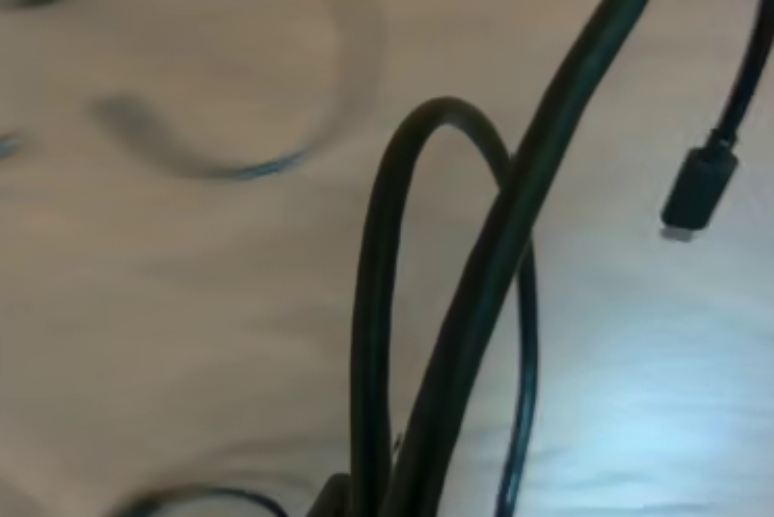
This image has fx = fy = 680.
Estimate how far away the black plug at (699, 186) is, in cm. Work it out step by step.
True size ≈ 5.1 cm
Endpoints: (677, 231), (723, 138)
Apparent size = sqrt((723 - 677)^2 + (231 - 138)^2) = 104 px
Distance from the camera = focal length * true size / apparent size = 680 * 5.1 / 104 = 33.3 cm
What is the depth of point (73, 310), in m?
0.367
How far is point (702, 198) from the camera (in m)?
0.325
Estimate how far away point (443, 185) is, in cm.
34.5
